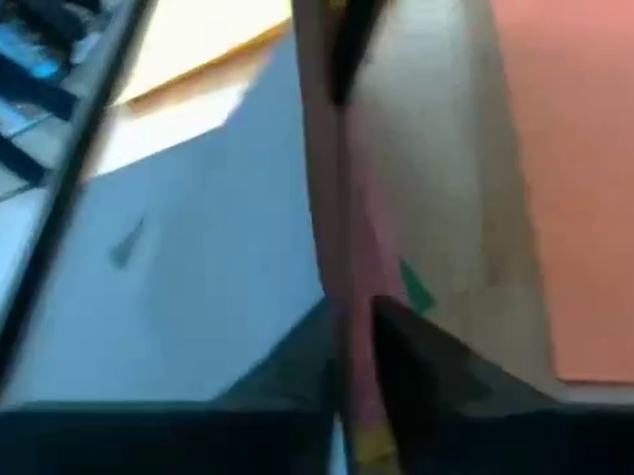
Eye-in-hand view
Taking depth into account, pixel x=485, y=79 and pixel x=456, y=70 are 21 millimeters apart.
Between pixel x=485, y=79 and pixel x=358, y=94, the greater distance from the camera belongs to pixel x=358, y=94.
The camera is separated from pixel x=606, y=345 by 152 millimeters.
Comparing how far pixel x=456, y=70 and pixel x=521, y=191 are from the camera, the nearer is pixel x=521, y=191.
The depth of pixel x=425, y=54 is 267 millimeters.
